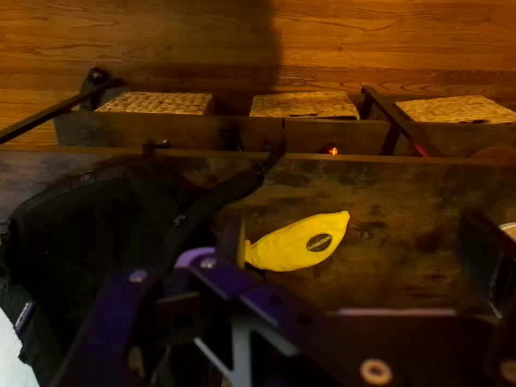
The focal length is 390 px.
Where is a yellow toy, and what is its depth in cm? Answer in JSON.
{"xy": [287, 249], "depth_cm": 72.7}
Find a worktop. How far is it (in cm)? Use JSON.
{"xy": [405, 196], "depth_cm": 73.4}
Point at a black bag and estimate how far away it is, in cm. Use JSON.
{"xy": [94, 231], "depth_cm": 66.9}
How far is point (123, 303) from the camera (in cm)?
9.6
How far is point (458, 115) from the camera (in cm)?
114.6
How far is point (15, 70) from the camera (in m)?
1.379
